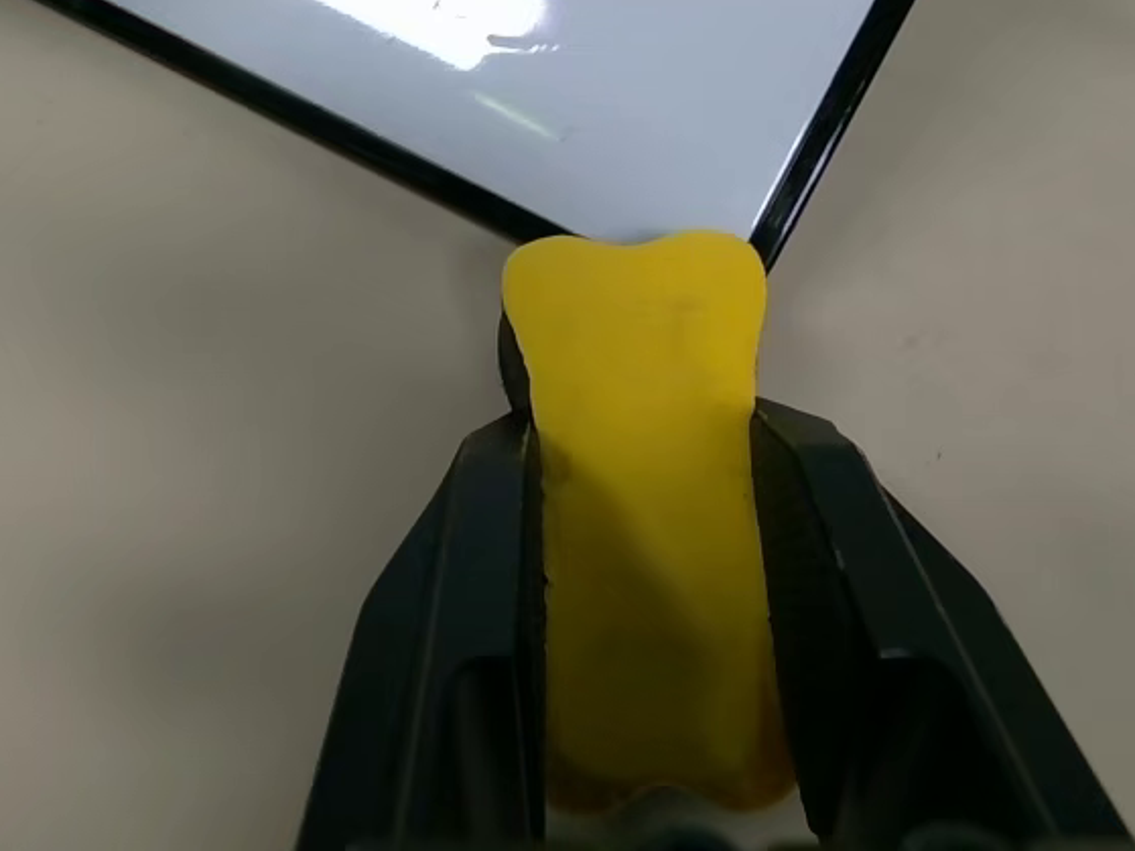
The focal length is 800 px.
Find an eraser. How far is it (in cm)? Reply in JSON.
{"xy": [644, 484], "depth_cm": 8.8}
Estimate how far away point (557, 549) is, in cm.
8.6
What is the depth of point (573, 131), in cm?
10.6
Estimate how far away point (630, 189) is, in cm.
10.6
